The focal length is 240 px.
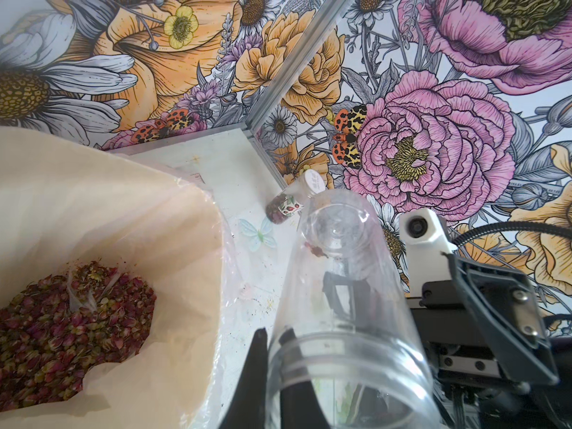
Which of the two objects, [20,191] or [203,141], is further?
[203,141]

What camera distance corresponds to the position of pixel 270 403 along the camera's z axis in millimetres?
70

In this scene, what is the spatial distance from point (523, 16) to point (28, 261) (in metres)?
0.81

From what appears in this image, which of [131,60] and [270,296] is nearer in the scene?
[131,60]

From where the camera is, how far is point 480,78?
471mm

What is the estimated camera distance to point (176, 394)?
0.18 meters

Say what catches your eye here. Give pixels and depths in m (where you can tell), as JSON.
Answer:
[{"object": "dried flower tea", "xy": [56, 334], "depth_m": 0.297}, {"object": "stuck bud", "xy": [316, 250]}]

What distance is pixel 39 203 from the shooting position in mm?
218

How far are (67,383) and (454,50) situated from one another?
793mm

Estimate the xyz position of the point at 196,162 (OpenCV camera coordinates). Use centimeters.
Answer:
(-22.4, -12.2, 58.8)

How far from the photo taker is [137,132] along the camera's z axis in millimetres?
505

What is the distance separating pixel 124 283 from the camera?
366mm

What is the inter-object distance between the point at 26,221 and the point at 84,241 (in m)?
0.07

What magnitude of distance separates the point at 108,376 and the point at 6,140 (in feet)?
0.62

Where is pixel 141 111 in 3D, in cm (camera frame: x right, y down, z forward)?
(-29.1, -19.3, 46.6)

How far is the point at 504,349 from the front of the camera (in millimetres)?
148

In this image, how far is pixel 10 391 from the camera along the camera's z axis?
26.4cm

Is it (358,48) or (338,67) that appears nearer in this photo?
(358,48)
